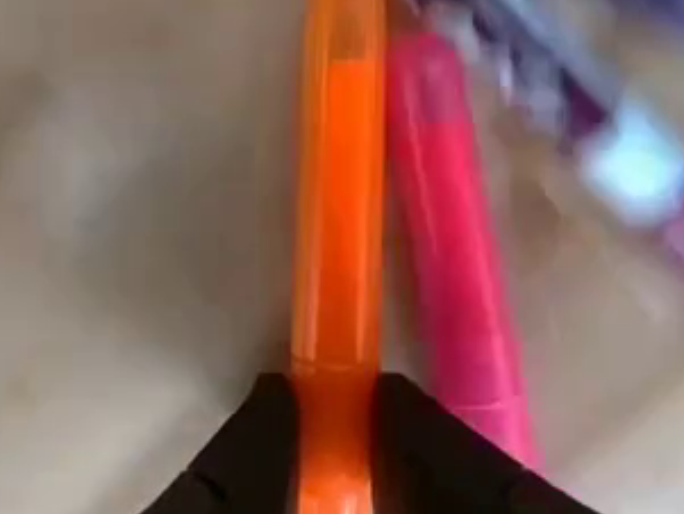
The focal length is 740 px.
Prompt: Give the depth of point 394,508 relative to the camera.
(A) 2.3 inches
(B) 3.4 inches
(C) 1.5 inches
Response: (B)

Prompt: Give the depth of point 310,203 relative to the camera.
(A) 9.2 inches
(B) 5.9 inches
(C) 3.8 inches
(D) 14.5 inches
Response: (C)

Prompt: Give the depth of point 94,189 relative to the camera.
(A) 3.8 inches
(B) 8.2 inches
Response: (A)

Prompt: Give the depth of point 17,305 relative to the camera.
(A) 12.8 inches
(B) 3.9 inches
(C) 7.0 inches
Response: (B)

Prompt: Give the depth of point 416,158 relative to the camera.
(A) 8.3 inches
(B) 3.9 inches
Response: (B)

